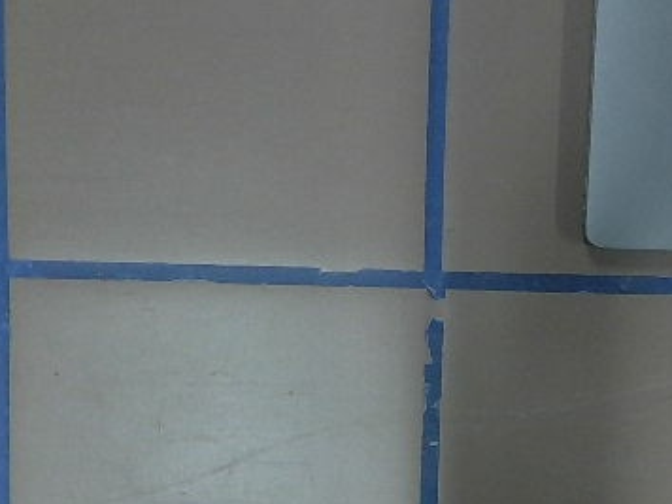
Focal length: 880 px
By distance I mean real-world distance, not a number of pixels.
From pixel (x=627, y=233) to pixel (x=287, y=280) it is 188 mm.
Pixel (x=140, y=216) and pixel (x=631, y=108) sit about 274 mm from each other.
Along the camera's viewing axis, pixel (x=151, y=331) is 496 mm out.
The depth of pixel (x=487, y=138) is 482 mm.
